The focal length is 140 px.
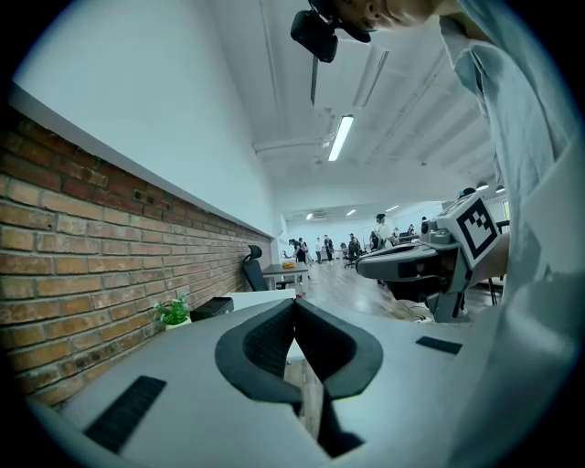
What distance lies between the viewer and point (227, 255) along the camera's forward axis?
4.163ft

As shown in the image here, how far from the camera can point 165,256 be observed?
1.856ft

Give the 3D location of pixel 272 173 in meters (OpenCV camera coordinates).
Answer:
(-0.510, -1.611, 3.608)

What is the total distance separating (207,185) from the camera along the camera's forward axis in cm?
80.6

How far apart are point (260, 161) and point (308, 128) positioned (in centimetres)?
118.3

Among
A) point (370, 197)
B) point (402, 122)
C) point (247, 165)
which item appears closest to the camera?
point (247, 165)

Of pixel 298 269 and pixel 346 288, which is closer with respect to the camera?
pixel 298 269

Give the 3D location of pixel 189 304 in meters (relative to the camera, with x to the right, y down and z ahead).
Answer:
(-0.614, 0.443, 0.666)

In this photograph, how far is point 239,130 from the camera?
1466 millimetres

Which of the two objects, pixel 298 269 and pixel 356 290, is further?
pixel 356 290

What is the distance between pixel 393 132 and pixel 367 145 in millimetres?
741

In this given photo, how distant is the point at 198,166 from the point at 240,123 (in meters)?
1.291

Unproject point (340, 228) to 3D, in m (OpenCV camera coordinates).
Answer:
(1.953, -0.110, 5.323)

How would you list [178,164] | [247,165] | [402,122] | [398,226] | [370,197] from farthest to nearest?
[398,226] > [370,197] > [402,122] > [247,165] > [178,164]

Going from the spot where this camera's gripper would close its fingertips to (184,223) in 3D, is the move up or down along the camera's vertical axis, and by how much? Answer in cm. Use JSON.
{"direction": "up", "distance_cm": 10.5}

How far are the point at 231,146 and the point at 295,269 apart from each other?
6.757 feet

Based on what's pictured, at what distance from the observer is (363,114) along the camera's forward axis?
6.784 ft

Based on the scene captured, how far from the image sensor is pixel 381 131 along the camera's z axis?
8.124ft

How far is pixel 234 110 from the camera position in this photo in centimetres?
125.1

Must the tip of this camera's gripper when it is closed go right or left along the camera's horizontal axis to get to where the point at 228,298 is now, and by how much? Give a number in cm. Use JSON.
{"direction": "left", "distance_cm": 41.0}

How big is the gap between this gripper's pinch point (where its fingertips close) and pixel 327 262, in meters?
5.588

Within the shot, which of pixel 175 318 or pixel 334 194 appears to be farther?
pixel 334 194

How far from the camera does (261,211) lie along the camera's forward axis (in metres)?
2.398

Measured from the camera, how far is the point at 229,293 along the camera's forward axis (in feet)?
3.717

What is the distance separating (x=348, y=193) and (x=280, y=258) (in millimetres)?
2728

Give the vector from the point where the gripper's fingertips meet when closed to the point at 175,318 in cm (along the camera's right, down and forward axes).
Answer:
(-48.9, 30.7, 30.4)

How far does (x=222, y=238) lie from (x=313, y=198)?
3.060 metres
